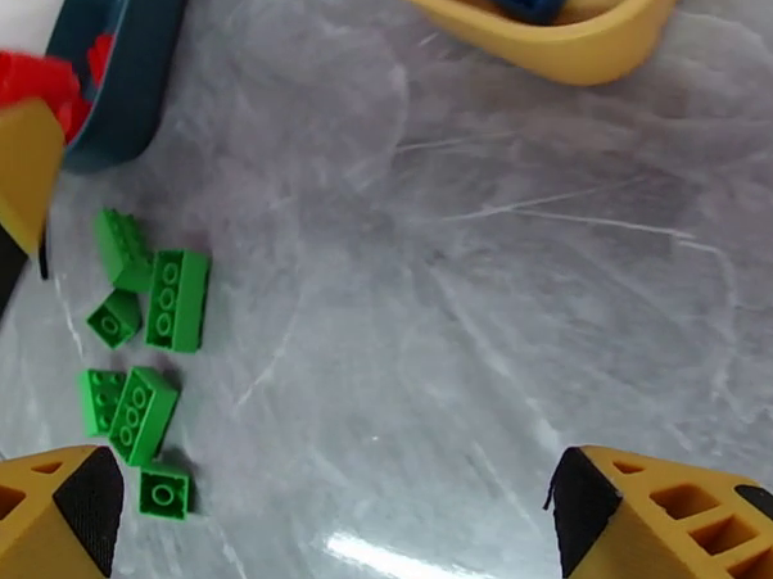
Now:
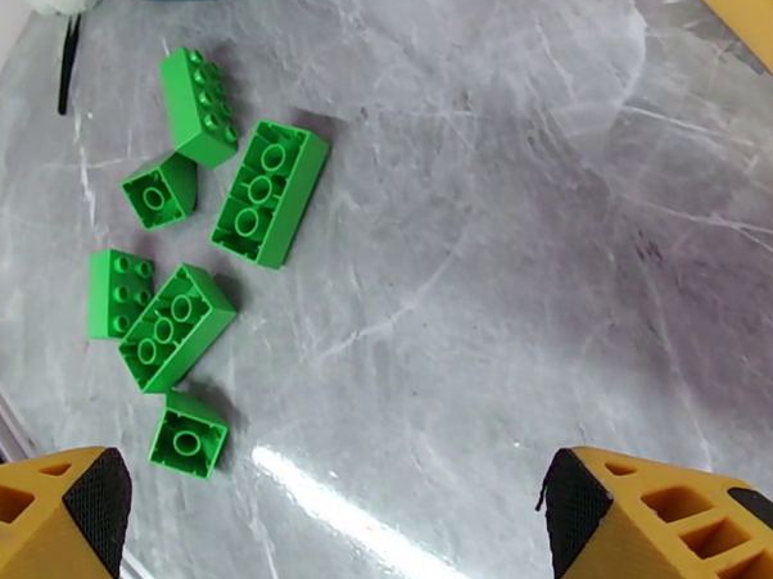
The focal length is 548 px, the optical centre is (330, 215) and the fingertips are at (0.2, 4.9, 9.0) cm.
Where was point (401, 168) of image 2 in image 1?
[256, 255]
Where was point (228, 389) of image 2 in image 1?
[186, 450]
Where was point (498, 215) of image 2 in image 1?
[322, 267]
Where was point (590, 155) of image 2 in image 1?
[376, 199]
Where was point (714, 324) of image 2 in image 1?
[508, 296]
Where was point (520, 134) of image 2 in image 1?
[326, 201]
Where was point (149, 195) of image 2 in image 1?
[106, 323]
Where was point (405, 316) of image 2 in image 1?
[278, 362]
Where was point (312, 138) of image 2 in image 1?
[191, 250]
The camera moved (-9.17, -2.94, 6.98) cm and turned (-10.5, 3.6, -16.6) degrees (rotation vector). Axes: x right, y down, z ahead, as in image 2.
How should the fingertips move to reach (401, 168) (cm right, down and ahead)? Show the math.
Same point in image 1: (256, 255)
Lens distortion: small
Corrected for the turn = (256, 255) rotated by (10.5, -3.6, 16.6) degrees = (226, 127)
Shift in x = 226 - 401 = -175 px
Pixels from centre = 226 - 330 = -104 px
Depth = (focal length × move right - pixels from centre × move ahead) / shift = (548 × (-9.17) - (-104) × 6.98) / (-175) = (-5025.16 - (-725.92)) / (-175) = -4299.24 / (-175) = 24.6 cm
Right of the camera = (x - centre x) × depth / focal length = (401 - 330) × 24.6 / 548 = 3.2 cm
Down from the camera = (y - centre y) × depth / focal length = (168 - 215) × 24.6 / 548 = -2.1 cm
Offset = (right, down, depth) - fingertips = (3.2, -2.1, 24.6) - (0.2, 4.9, 9.0) = (3.0, -7.0, 15.6) cm
Between the fingers? no
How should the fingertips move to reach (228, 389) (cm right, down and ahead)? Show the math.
Same point in image 1: (186, 450)
Lens distortion: too large to triangulate
Depth by eye ≈ 25.5 cm
Right of the camera ≈ -5.0 cm
Down from the camera ≈ 8.5 cm
Offset = (right, down, depth) - fingertips = (-5.0, 8.5, 25.5) - (0.2, 4.9, 9.0) = (-5.2, 3.6, 16.5) cm
Between the fingers? no
